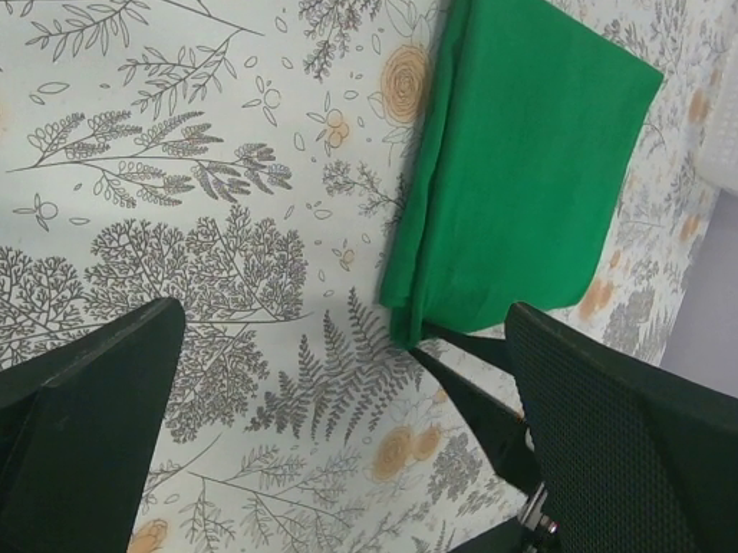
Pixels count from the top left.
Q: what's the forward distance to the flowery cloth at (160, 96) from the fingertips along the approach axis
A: ~0.088m
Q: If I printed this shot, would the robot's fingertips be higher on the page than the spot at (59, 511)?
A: Yes
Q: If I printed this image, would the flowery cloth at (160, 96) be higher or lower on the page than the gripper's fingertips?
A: Higher
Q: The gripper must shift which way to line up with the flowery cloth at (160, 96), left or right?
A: Left
